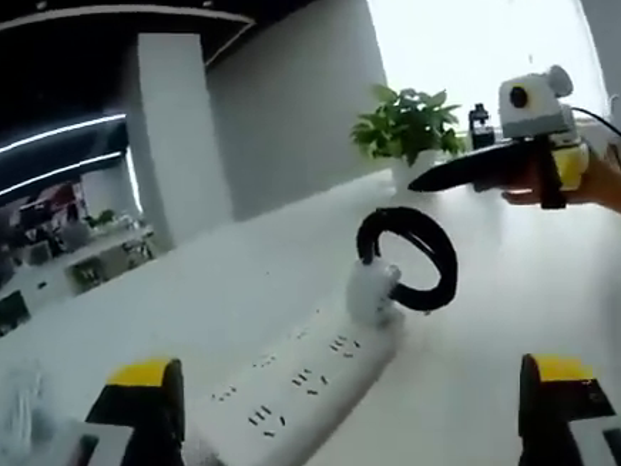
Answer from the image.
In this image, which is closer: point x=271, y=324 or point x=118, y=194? point x=271, y=324
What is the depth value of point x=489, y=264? 0.34 m
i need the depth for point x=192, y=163 2.67 m
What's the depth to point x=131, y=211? 4.50 m
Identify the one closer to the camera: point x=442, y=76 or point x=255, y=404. point x=255, y=404
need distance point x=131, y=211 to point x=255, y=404 5.29 m
